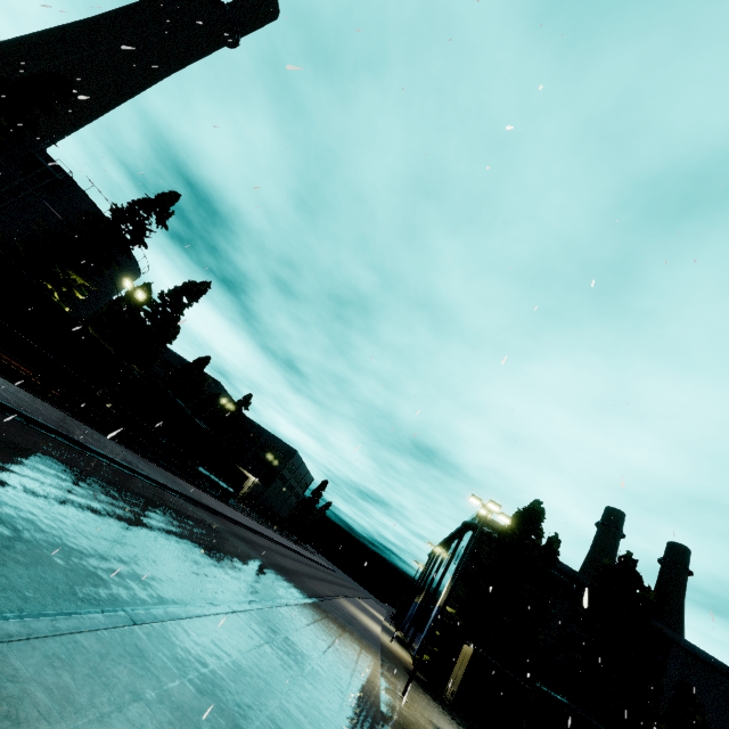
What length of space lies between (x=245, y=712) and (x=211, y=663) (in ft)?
3.78

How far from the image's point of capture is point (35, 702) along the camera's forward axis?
12.2 feet

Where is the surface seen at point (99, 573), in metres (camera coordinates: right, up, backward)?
(-5.62, -4.44, -7.74)

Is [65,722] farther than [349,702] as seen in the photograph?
No

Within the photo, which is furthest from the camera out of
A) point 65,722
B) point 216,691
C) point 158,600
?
point 158,600

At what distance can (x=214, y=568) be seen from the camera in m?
14.7

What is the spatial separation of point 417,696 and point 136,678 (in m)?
20.9

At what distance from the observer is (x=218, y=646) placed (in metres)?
7.80

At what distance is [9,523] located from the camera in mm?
7043

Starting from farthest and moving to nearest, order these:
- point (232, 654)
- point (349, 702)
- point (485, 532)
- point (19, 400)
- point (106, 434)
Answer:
point (485, 532)
point (106, 434)
point (19, 400)
point (349, 702)
point (232, 654)

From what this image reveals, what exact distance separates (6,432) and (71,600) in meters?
8.96

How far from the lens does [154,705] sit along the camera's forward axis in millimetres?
4852

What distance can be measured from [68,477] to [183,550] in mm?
4809

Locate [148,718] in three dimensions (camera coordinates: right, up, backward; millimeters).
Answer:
(-2713, -4446, -4582)

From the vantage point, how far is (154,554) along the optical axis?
36.9 ft

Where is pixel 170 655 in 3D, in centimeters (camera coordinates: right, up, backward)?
(-330, -495, -620)

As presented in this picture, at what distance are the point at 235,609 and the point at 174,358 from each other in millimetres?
76119

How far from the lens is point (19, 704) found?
3572 mm

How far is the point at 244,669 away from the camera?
769 cm

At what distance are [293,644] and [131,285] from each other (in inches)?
1194

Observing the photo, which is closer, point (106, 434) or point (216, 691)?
point (216, 691)

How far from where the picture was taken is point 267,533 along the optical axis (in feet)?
160

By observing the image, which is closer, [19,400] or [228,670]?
[228,670]
